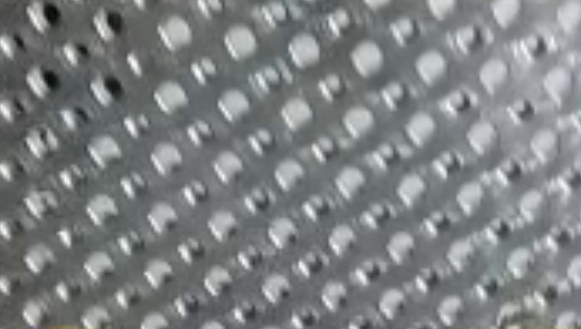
Q: please estimate depth for point <266, 18>
A: 31.3 centimeters
Q: i need the depth for point <58, 219>
A: 33.3 centimeters
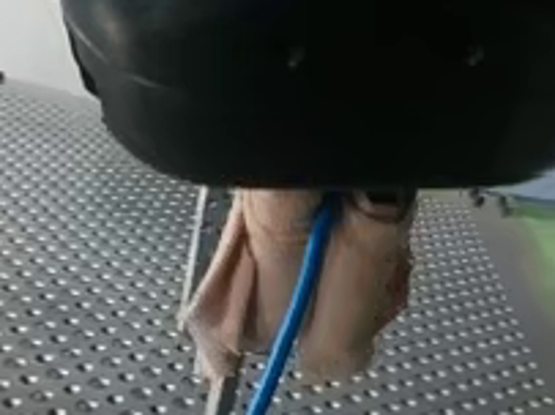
Q: please estimate depth for point <170, 208>
A: 61.4 centimeters
Q: i need the depth for point <430, 334>
A: 50.7 centimeters
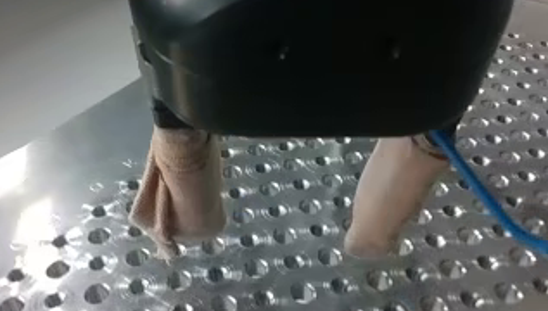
Q: please estimate depth for point <147, 266>
A: 19.2 centimeters
Q: i need the depth for point <123, 163>
A: 23.9 centimeters
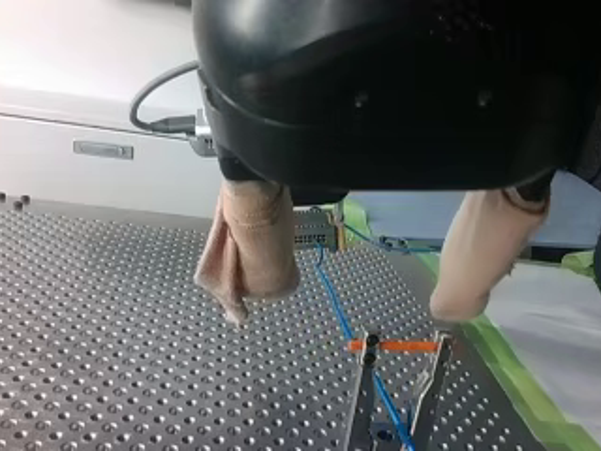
Q: please estimate depth for point <162, 149>
A: 122.9 centimeters
Q: i need the depth for point <404, 333>
A: 56.8 centimeters
